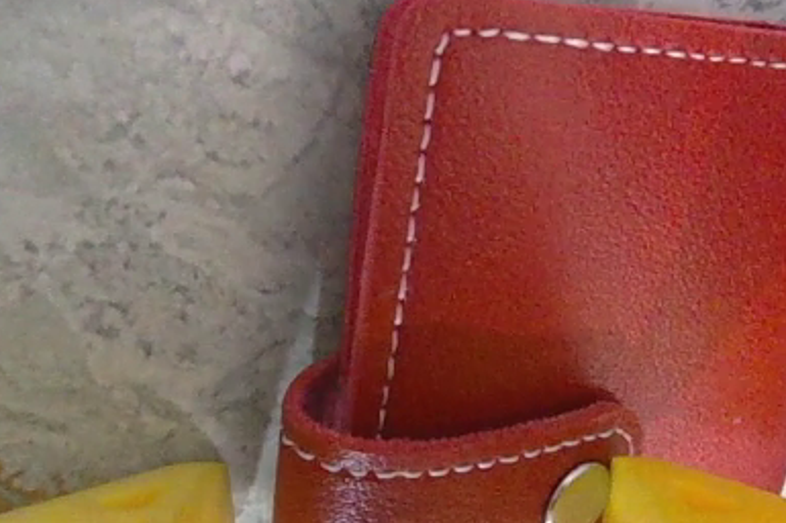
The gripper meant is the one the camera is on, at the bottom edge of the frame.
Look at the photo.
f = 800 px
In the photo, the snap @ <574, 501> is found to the right of the gripper.
